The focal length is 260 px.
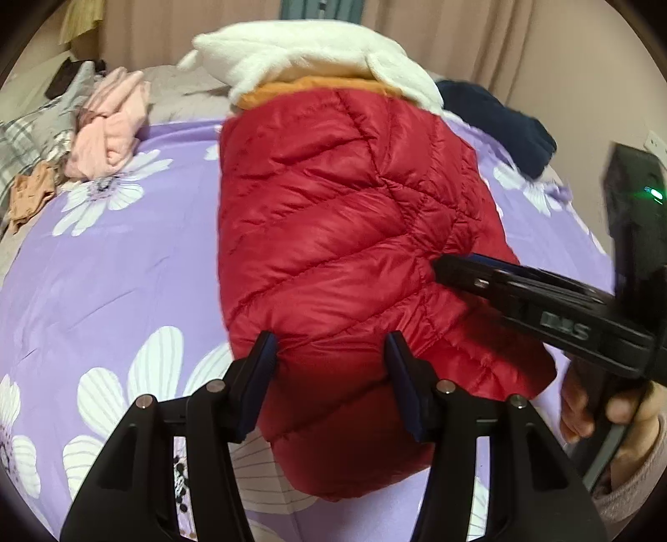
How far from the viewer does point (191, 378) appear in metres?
0.16

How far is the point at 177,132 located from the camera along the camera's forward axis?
384mm

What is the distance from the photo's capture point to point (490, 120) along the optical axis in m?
0.43

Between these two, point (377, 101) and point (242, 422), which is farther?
point (377, 101)

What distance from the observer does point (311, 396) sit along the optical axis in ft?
0.34

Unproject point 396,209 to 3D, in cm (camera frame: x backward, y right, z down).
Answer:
(-13.8, 3.4, -3.6)

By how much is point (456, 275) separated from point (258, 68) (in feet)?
1.48

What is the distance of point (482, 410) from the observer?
0.07 meters

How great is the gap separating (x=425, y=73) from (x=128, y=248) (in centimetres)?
69.6

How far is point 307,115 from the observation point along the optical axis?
144 millimetres

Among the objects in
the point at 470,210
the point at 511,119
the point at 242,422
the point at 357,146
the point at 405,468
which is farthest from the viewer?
the point at 511,119

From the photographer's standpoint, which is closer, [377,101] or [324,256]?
[324,256]

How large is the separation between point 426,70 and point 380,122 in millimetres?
1243

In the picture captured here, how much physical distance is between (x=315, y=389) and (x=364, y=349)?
0.093ft

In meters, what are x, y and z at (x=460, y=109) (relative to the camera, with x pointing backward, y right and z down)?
(-0.456, 0.295, -0.381)

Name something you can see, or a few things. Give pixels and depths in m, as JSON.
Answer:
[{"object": "red quilted puffer jacket", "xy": [334, 234], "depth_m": 0.126}, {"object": "purple flowered bed", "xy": [125, 267], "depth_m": 0.213}]

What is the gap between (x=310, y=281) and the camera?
0.12 metres

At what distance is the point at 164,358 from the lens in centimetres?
16.7
